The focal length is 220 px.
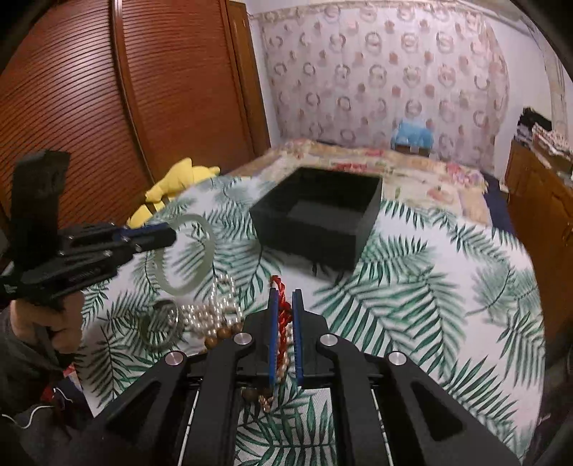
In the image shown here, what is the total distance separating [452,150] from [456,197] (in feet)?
3.536

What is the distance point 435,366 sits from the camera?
134 millimetres

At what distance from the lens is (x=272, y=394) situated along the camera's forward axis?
14.6 cm

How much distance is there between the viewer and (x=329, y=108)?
1.801m

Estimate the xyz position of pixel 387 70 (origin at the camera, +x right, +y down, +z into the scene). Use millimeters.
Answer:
(869, -1454, 1298)

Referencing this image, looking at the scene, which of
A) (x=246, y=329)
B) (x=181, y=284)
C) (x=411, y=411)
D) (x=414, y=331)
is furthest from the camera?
(x=181, y=284)

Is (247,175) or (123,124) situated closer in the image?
(123,124)

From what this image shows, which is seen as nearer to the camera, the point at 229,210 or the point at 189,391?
the point at 189,391

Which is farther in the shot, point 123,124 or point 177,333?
point 123,124

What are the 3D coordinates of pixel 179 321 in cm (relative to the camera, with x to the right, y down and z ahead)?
(-11.5, 8.7, 21.0)

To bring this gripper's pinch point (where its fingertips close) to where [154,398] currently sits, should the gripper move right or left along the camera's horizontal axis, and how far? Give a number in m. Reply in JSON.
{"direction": "left", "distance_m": 0.045}

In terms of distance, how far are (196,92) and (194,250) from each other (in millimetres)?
1041

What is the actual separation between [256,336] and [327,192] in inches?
10.81

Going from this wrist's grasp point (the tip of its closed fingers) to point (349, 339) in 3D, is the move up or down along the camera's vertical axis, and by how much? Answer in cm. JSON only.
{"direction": "down", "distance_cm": 5.0}

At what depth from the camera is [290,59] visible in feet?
5.281

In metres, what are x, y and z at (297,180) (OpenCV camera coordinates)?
(0.019, -0.093, 0.327)

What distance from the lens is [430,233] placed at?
25.3 cm

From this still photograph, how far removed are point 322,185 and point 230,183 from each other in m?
0.229

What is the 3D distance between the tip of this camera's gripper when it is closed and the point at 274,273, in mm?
121

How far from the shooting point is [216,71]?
930 mm

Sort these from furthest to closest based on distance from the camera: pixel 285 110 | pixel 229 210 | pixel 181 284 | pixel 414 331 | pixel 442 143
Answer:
pixel 285 110 → pixel 442 143 → pixel 229 210 → pixel 181 284 → pixel 414 331

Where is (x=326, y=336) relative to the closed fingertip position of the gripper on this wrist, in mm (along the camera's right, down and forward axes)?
(15, 1, -49)

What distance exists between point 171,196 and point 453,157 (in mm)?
2104

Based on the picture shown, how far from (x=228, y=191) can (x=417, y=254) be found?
35.8cm

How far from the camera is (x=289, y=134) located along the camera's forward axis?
221.6cm

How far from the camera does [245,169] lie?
3.759 feet

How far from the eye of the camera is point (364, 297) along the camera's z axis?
20.6cm
